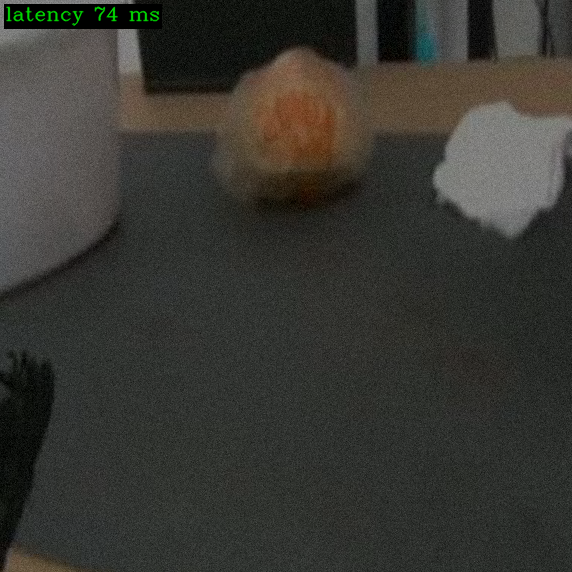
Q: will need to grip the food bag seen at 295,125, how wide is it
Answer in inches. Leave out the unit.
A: 3.4
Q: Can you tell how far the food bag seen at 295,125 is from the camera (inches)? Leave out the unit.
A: 15.8
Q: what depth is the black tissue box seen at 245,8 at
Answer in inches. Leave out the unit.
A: 27.2
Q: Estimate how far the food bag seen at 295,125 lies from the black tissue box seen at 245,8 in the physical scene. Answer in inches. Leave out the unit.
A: 13.1
